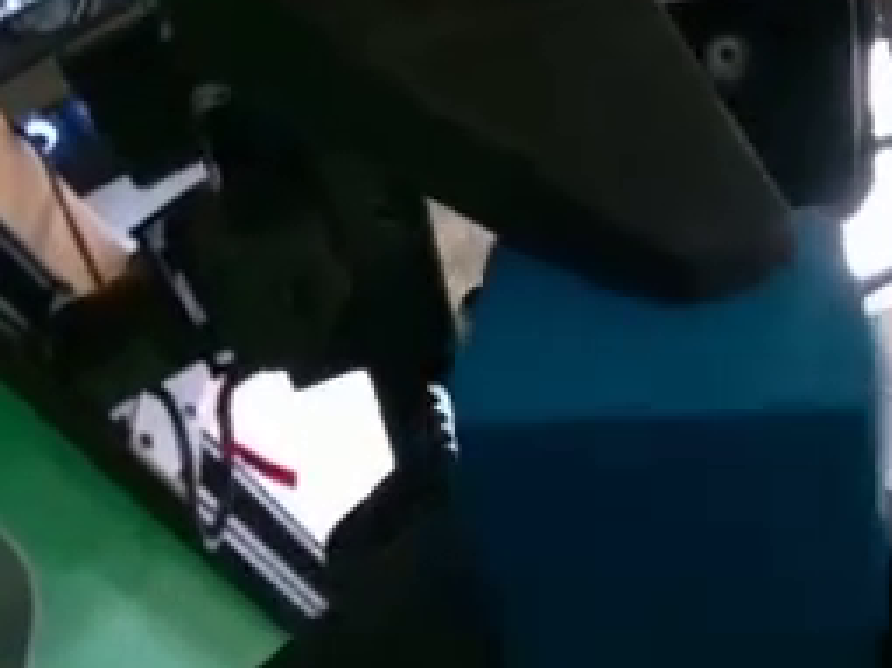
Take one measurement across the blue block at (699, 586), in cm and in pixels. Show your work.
Actual size ≈ 2.9 cm
Edge pixels: (488, 591), (883, 582)
Size in the image = √((883 - 488)² + (591 - 582)²) = 395 px
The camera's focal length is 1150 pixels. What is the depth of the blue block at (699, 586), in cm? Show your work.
Distance from the camera = focal length × actual size / size in the image = 1150 × 2.9 / 395 = 8.4 cm
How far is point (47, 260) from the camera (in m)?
0.576
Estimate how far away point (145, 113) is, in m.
0.248
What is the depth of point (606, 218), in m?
0.086
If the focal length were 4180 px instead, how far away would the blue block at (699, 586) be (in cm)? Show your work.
Distance from the camera = focal length × actual size / size in the image = 4180 × 2.9 / 395 = 30.7 cm
